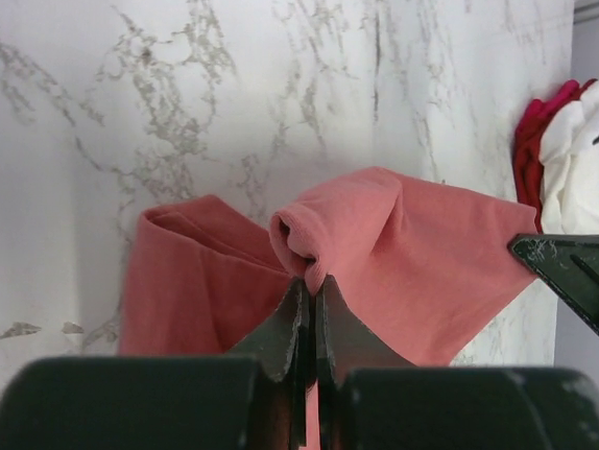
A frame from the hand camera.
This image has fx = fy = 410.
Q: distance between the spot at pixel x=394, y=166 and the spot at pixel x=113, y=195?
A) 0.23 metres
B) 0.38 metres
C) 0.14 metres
A
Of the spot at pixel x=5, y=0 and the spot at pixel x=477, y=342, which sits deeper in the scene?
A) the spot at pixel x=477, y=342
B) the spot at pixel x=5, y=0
A
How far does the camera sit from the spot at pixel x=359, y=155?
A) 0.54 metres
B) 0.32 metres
B
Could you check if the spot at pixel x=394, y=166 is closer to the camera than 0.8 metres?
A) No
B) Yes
B
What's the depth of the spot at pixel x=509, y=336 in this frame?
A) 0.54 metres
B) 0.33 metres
A
